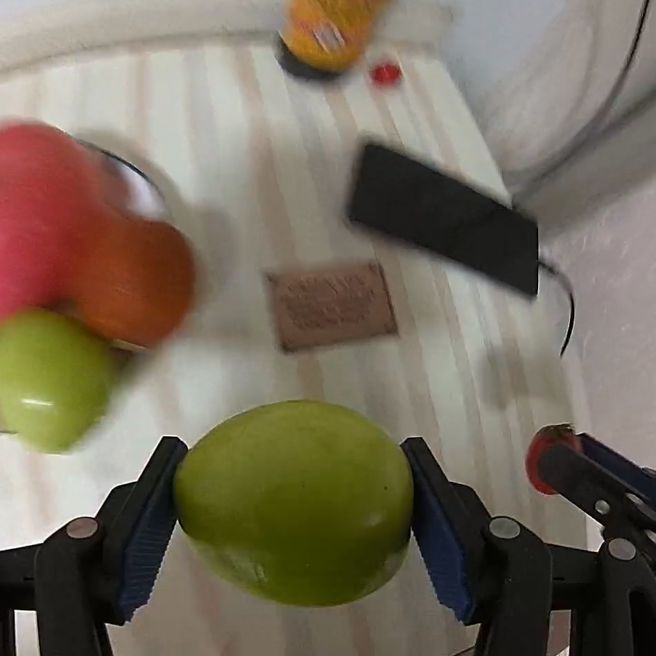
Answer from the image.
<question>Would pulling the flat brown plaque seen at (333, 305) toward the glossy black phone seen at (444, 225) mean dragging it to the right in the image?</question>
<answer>yes</answer>
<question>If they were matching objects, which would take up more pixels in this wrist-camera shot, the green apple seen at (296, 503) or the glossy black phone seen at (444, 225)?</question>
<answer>the green apple</answer>
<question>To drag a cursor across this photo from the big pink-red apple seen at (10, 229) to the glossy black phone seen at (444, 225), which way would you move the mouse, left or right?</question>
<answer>right</answer>
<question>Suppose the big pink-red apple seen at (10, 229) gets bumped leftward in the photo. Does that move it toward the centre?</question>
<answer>no</answer>
